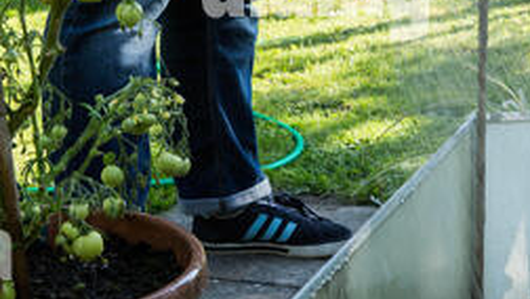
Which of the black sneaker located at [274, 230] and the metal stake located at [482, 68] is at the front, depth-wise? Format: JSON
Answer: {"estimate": "metal stake"}
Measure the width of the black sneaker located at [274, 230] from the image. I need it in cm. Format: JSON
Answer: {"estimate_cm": 10.5}
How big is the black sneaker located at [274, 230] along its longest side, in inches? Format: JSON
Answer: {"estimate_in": 11.3}
